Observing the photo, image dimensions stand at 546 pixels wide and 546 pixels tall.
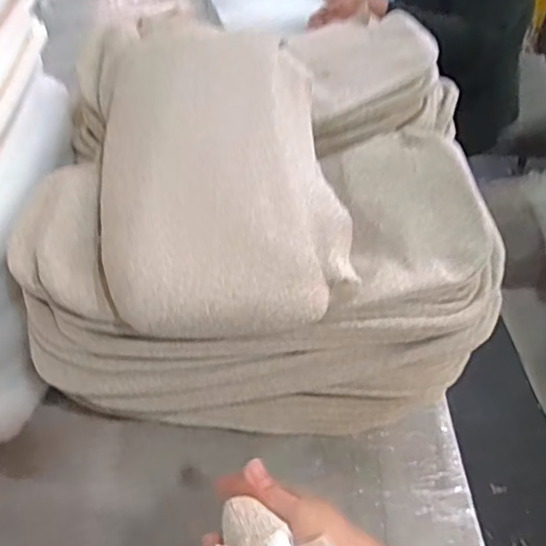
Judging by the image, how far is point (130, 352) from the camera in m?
0.56

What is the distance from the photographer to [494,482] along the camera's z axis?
54.39 inches

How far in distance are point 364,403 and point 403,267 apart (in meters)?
0.17

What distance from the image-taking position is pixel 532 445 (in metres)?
1.43

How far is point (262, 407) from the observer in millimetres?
678

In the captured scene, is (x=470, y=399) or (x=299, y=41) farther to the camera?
(x=470, y=399)

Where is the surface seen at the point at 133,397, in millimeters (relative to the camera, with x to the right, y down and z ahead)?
(-141, 125, 587)

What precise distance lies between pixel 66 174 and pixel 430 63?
1.550 feet

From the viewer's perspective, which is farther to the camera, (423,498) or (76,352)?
(423,498)

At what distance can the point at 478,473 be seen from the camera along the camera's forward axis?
4.586 ft

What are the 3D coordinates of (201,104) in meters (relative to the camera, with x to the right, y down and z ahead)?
(-0.081, -0.192, 0.677)

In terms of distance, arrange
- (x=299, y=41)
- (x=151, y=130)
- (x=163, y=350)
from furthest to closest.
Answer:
(x=299, y=41), (x=151, y=130), (x=163, y=350)

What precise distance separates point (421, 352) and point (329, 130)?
309 millimetres

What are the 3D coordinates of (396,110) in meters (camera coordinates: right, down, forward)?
(0.152, -0.199, 0.736)

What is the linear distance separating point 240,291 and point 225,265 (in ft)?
0.10

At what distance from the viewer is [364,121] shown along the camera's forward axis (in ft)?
2.42

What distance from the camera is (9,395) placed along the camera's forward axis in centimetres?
71.7

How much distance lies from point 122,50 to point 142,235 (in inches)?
14.25

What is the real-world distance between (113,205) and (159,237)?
0.310 feet

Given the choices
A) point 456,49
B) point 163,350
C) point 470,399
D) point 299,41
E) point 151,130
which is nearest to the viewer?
point 163,350

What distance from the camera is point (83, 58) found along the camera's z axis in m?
0.78

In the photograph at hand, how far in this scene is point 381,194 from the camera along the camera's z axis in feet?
2.14

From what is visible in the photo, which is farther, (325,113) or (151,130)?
(325,113)
